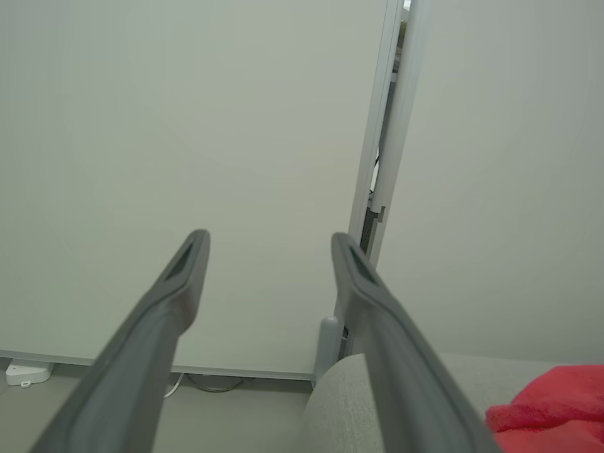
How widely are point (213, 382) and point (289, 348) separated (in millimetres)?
229

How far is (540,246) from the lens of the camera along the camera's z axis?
2.268 feet

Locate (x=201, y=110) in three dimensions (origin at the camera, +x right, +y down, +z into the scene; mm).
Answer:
(-182, -211, 539)

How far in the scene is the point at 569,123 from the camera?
2.006ft

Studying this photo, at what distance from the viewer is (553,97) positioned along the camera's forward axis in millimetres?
594

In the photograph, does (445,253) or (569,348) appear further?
(569,348)

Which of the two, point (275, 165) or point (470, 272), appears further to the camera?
point (470, 272)

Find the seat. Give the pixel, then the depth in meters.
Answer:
(344, 396), 0.378 meters

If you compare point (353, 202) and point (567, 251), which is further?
point (567, 251)

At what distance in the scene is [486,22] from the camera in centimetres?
54.5

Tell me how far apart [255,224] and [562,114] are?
62.2cm

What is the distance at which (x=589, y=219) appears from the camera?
2.234 ft

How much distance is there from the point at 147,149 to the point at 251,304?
1.254ft

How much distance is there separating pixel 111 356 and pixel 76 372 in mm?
906

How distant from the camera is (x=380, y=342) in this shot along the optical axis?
0.07m

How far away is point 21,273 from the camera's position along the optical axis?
58.7cm

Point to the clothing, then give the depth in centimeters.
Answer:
(590, 402), 22.2 centimeters

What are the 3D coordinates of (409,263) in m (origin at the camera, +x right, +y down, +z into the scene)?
(0.228, 0.078, 0.680)

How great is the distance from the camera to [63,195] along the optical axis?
0.55 m
